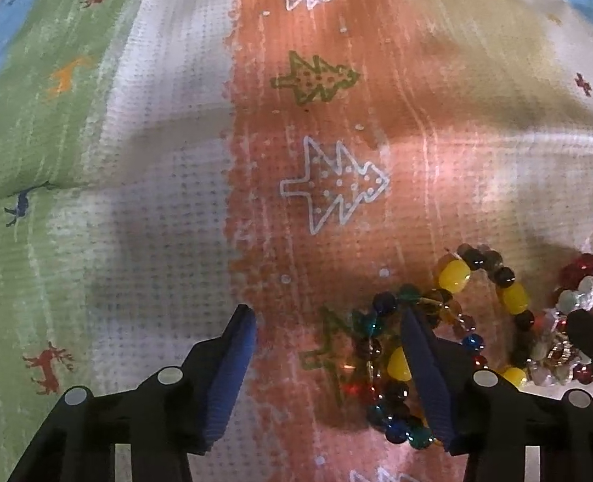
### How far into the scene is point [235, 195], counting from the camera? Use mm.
127

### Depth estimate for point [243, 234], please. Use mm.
129

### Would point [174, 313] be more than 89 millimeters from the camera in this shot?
yes

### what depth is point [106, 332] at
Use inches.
4.7

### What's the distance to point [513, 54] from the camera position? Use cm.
15.2

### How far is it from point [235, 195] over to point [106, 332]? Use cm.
7.8

